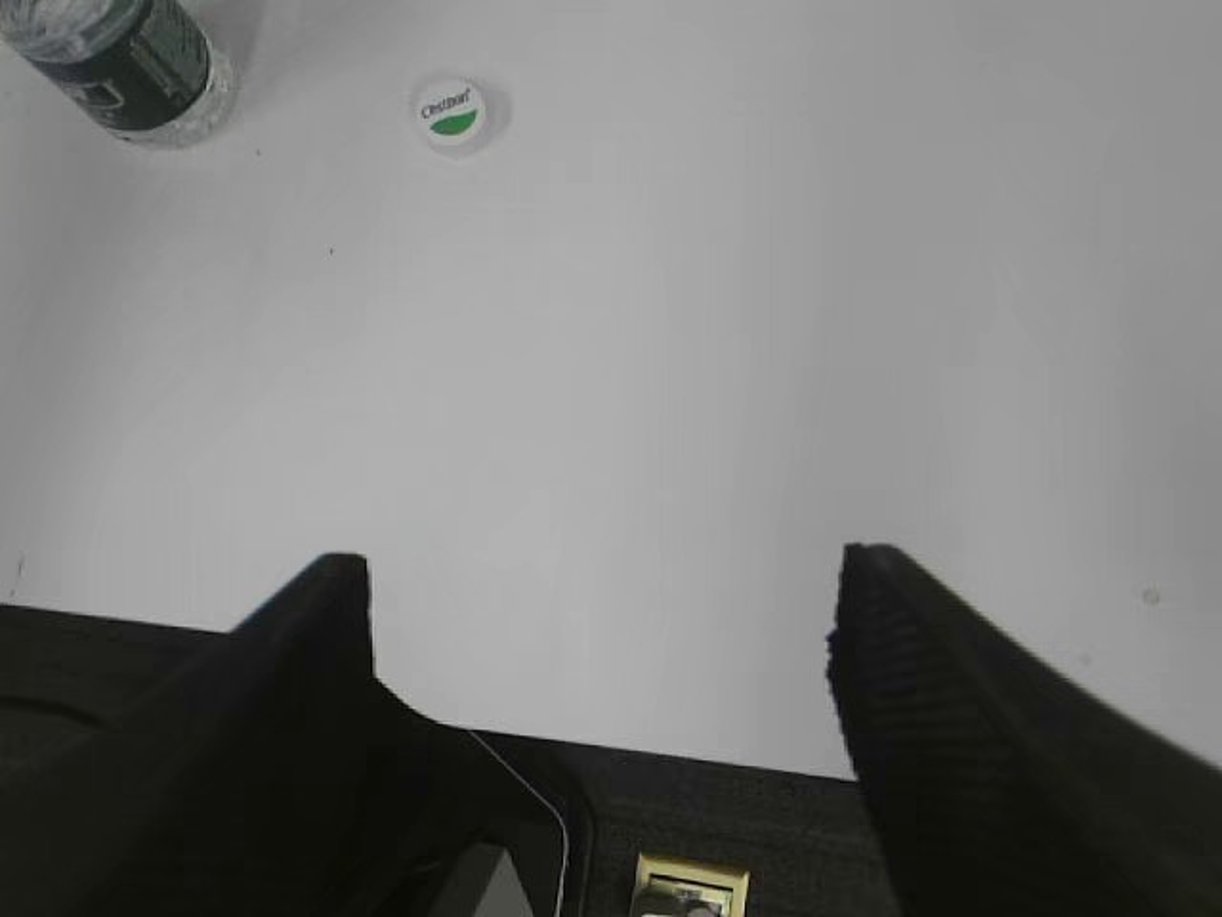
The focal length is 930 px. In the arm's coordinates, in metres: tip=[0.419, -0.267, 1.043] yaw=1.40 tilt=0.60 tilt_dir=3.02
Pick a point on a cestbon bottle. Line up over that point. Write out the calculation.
Cestbon bottle: at (119, 65)
Where the gripper would land: (619, 600)
Gap right in the picture ≈ -0.180 m
Gap up in the picture ≈ 0.197 m
Picture right, in the arm's axes = (cos(yaw), sin(yaw)) = (cos(1.40), sin(1.40)) = (0.170, 0.985)
Picture up, in the arm's axes = (-sin(yaw), cos(yaw)) = (-0.985, 0.170)
Move = gap right × picture right + gap up × picture up = -0.180 × (0.170, 0.985) + 0.197 × (-0.985, 0.170) = (-0.225, -0.144) m
Goal = tip + move = (0.419, -0.267) + (-0.225, -0.144) = (0.194, -0.411) m
Length of the move = √((-0.225)² + (-0.144)²) = 0.267 m
Already lined up (within 0.02 m)? 0.267 ≥ 0.02, so no
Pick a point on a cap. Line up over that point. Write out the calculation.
Cap: at (449, 111)
Where the gripper would land: (619, 600)
Gap right in the picture ≈ -0.069 m
Gap up in the picture ≈ 0.205 m
Picture right, in the arm's axes = (cos(yaw), sin(yaw)) = (cos(1.40), sin(1.40)) = (0.170, 0.985)
Picture up, in the arm's axes = (-sin(yaw), cos(yaw)) = (-0.985, 0.170)
Move = gap right × picture right + gap up × picture up = -0.069 × (0.170, 0.985) + 0.205 × (-0.985, 0.170) = (-0.214, -0.033) m
Goal = tip + move = (0.419, -0.267) + (-0.214, -0.033) = (0.205, -0.300) m
Length of the move = √((-0.214)² + (-0.033)²) = 0.217 m
Already lined up (within 0.02 m)? 0.217 ≥ 0.02, so no
